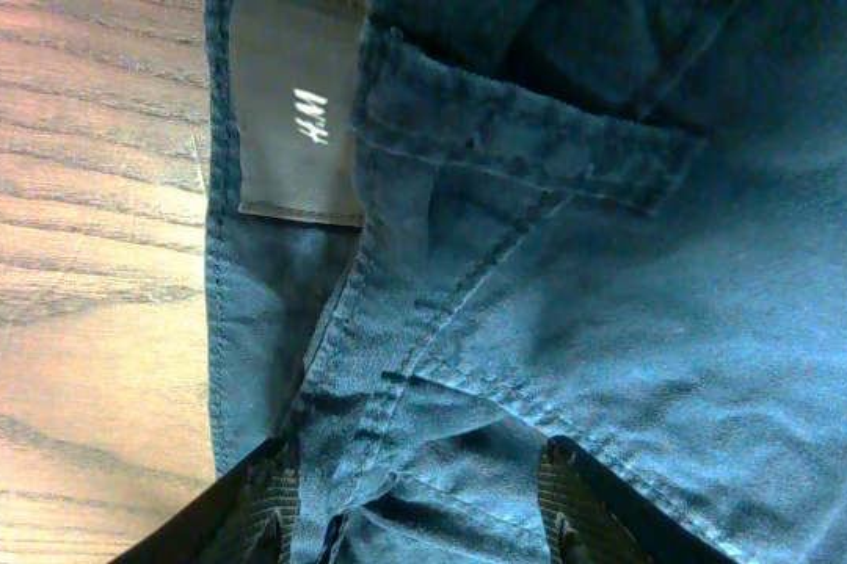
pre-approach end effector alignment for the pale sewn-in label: 0.02 m left and 0.07 m up
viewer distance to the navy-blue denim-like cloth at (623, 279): 0.09 m
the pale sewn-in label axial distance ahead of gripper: 0.03 m
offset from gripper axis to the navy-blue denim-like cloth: 0.04 m right and 0.03 m up
